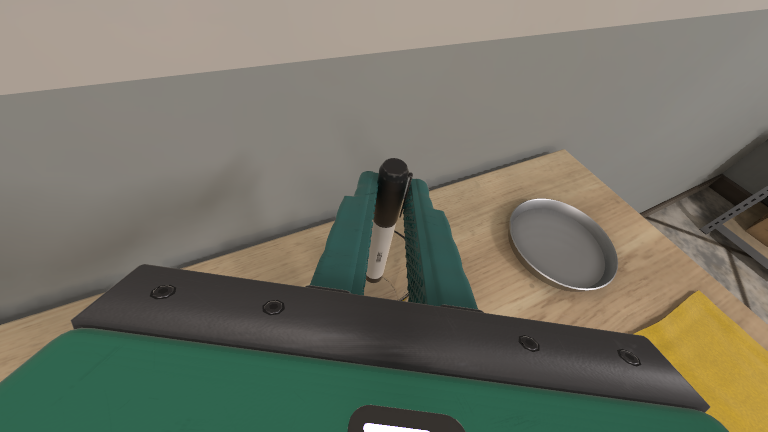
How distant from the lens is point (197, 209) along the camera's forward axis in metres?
0.32

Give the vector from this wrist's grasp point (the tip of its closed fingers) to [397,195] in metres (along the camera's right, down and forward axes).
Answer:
(0.003, 0.003, -0.015)

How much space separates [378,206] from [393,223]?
0.065 ft

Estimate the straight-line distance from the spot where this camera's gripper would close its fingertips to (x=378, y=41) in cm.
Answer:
14.7

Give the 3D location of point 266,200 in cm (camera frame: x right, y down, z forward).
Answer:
(-13.0, -1.7, 35.2)

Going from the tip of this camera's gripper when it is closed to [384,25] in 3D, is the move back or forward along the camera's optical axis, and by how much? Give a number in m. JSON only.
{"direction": "forward", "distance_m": 0.055}

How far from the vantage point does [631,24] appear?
1.363 ft

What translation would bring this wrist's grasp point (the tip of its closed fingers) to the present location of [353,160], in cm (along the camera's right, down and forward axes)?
(-4.0, -4.9, 16.0)

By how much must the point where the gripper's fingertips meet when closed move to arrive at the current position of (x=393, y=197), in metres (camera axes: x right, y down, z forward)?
(0.001, 0.004, -0.015)

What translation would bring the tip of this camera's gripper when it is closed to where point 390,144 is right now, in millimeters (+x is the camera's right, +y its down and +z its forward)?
(3, -69, 169)

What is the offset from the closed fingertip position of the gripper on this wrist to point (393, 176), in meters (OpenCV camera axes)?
(0.001, -0.007, -0.027)

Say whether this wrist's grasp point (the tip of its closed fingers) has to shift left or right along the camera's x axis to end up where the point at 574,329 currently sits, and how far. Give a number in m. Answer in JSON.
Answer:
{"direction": "right", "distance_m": 0.043}

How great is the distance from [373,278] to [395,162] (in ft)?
0.42

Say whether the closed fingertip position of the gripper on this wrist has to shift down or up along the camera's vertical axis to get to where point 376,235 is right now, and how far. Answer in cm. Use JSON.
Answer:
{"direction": "down", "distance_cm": 2.9}

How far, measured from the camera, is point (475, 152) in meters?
0.48

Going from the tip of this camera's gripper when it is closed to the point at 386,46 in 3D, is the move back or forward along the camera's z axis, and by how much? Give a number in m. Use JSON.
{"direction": "forward", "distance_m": 0.070}

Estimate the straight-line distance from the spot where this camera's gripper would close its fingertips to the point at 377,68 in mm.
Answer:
145

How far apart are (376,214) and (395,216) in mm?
13

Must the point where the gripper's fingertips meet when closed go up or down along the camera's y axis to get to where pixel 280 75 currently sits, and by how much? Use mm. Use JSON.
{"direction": "up", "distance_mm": 97}

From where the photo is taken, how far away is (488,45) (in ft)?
1.08
